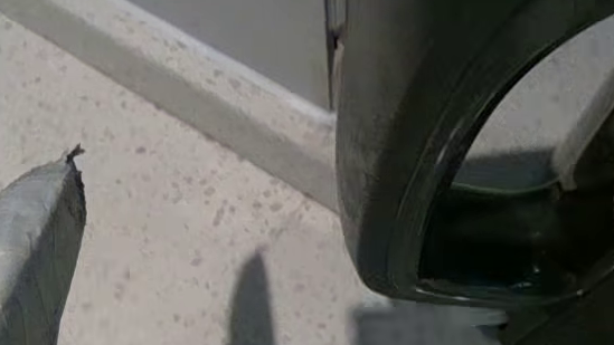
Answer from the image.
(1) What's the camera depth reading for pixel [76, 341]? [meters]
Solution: 0.265
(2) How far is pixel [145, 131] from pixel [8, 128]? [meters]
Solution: 0.059
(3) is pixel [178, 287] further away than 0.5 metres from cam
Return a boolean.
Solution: False
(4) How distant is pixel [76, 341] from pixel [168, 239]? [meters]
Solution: 0.051
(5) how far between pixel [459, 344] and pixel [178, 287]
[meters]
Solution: 0.106
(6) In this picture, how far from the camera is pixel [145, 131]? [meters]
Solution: 0.301
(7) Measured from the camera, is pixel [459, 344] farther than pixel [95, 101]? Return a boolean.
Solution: False
